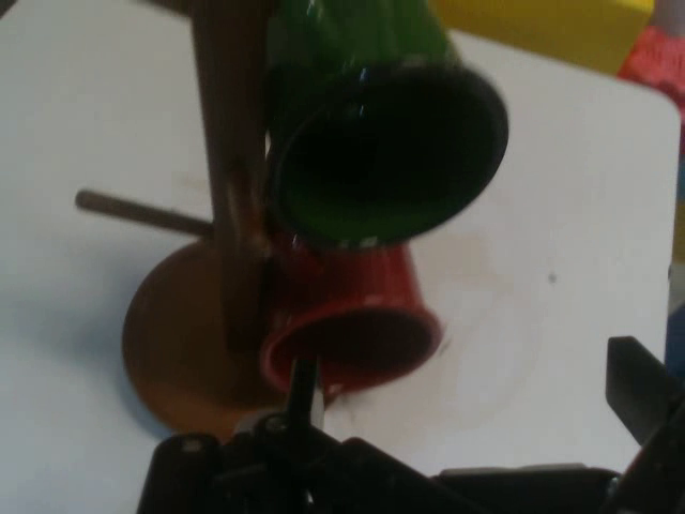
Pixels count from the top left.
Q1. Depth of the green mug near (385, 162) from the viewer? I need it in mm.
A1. Depth: 266mm.

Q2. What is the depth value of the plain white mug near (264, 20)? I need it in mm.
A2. I can't tell, because I don't see any plain white mug.

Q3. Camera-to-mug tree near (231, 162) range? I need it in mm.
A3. Roughly 236mm from the viewpoint.

